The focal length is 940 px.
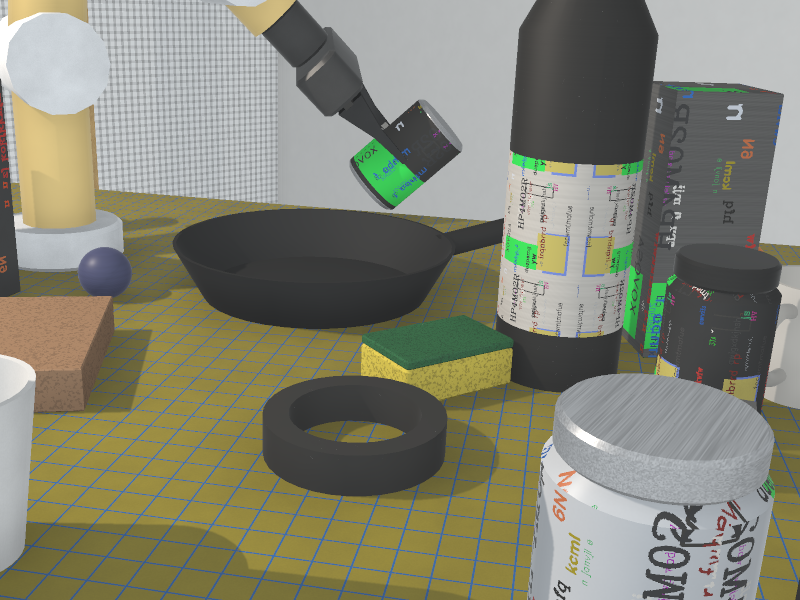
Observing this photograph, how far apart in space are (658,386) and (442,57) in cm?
350.4

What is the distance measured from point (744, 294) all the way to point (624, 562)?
0.298 m

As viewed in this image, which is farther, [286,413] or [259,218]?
[259,218]

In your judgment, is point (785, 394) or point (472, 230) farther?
point (472, 230)

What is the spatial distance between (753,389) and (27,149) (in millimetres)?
630

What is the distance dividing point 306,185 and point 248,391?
3.947 metres

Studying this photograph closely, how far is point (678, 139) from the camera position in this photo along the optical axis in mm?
650

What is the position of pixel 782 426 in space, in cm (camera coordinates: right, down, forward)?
(24.3, 8.0, 59.9)

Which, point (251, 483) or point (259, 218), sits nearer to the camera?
point (251, 483)

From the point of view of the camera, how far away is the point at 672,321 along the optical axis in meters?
0.564

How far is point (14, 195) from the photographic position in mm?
1119

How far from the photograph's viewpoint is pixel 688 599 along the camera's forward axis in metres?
0.284

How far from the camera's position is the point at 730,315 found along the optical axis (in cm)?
54.0

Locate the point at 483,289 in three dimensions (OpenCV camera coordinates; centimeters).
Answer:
(7.5, -0.9, 84.5)

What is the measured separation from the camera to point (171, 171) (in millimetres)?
4253

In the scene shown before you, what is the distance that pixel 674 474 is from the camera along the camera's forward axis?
10.81 inches

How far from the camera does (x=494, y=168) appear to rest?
3597 millimetres
